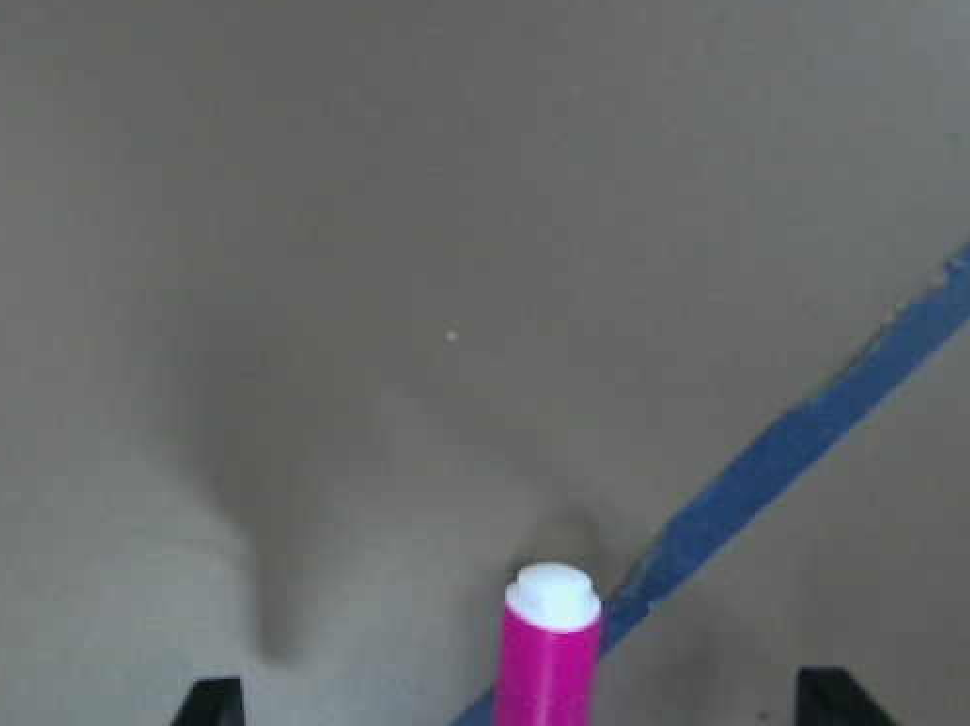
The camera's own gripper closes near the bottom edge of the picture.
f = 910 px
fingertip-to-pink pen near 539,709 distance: 1.7cm
